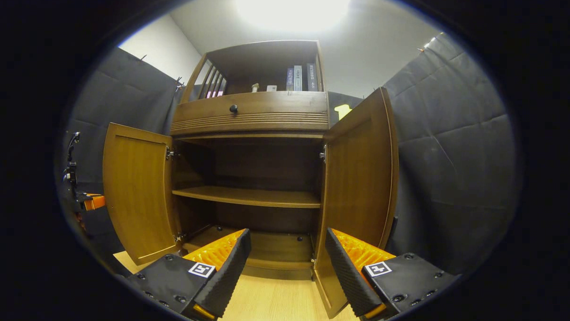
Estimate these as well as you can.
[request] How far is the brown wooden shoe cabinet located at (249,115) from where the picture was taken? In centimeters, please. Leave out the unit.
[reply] 44.1
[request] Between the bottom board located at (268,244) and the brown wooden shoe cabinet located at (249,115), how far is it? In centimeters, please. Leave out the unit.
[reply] 58.6
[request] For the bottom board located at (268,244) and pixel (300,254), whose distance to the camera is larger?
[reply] bottom board located at (268,244)
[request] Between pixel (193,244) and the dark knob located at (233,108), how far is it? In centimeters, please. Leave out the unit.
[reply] 60.4
